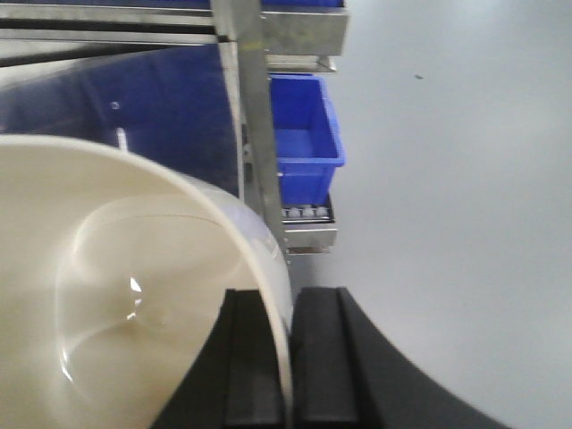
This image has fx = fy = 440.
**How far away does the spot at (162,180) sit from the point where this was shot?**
13.6 centimetres

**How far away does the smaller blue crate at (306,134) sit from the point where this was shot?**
140.5 centimetres

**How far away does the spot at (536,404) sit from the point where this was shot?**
106.7 centimetres

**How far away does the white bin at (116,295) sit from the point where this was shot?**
17.1 centimetres

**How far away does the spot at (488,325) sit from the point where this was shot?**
117.8 centimetres

